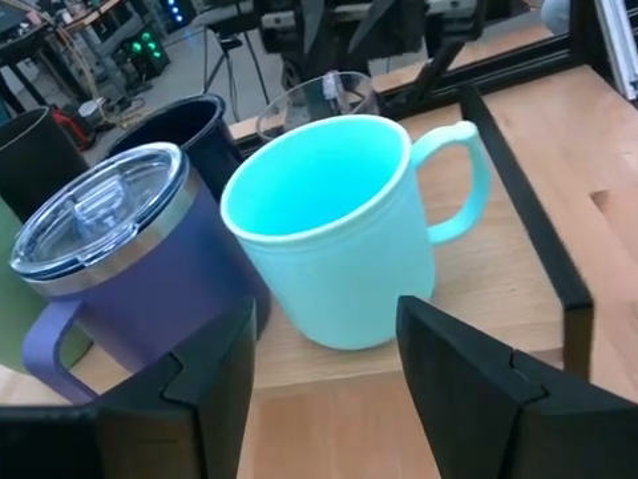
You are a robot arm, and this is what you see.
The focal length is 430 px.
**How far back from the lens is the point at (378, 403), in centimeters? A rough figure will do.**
35 cm

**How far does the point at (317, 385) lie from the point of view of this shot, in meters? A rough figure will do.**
0.22 m

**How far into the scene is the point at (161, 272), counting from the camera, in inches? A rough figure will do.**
8 in

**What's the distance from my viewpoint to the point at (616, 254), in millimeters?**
381 mm

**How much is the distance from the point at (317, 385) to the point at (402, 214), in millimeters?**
104 mm

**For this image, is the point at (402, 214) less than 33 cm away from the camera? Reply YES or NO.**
YES

